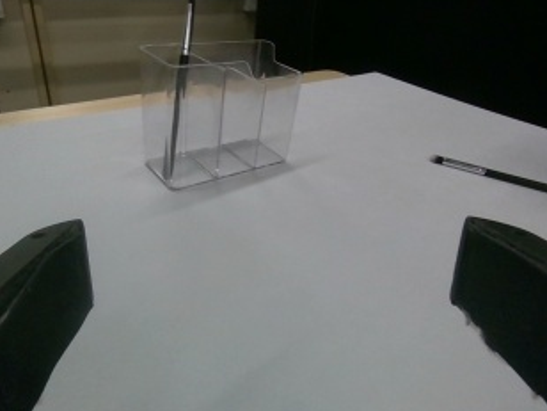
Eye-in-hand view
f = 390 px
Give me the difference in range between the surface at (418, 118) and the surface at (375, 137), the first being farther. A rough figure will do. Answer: 74 millimeters
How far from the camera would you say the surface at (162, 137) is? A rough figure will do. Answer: 295 millimeters
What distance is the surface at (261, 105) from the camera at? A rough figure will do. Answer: 322 millimeters
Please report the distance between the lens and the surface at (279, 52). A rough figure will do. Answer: 1513 millimeters
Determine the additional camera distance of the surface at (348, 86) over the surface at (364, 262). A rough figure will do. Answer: 358 millimeters
